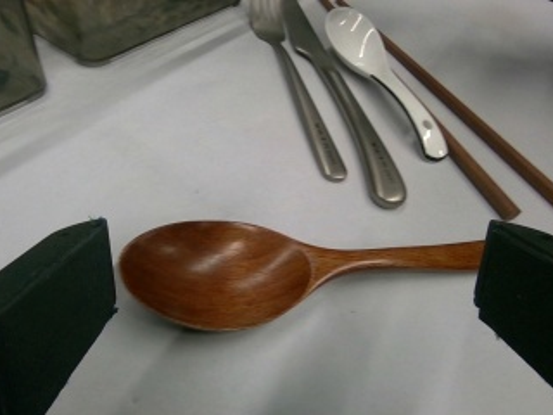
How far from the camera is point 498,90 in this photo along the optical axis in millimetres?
286

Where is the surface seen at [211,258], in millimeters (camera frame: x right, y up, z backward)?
(-22, -17, -126)

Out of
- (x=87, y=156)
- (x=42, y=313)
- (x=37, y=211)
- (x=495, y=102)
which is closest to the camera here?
(x=42, y=313)

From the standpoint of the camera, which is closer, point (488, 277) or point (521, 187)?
point (488, 277)

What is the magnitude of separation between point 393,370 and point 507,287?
0.228 ft

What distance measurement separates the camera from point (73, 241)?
0.228 ft

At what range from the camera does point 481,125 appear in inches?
9.47

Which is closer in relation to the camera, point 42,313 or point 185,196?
point 42,313

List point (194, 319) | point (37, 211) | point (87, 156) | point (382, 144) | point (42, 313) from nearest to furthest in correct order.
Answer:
point (42, 313), point (194, 319), point (37, 211), point (87, 156), point (382, 144)

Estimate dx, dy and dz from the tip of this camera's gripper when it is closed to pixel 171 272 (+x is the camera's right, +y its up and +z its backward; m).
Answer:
(-0.038, -0.013, -0.005)

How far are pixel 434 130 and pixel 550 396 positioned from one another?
0.445ft

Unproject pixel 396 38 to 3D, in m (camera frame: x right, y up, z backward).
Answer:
(0.097, 0.137, -0.308)

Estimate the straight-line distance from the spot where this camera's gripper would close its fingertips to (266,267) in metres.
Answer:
0.023

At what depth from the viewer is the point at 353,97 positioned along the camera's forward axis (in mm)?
229

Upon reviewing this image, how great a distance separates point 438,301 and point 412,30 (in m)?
0.260

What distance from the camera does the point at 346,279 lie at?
152 millimetres

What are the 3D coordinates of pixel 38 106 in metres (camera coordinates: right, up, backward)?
(-0.116, 0.049, -0.177)

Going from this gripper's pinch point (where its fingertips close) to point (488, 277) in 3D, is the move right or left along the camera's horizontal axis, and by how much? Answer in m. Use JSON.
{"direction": "right", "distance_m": 0.040}

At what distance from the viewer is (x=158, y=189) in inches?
6.33

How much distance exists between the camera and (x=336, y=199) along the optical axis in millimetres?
179

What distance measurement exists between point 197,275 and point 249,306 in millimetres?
20

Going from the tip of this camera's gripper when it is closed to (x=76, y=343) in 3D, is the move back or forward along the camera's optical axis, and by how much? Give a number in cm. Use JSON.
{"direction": "back", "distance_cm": 4.4}

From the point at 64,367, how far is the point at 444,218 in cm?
17.1

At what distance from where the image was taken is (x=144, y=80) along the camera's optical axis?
0.676ft

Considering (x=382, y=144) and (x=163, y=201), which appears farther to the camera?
(x=382, y=144)

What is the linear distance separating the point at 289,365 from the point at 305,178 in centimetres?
8.9

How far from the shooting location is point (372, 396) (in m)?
0.125
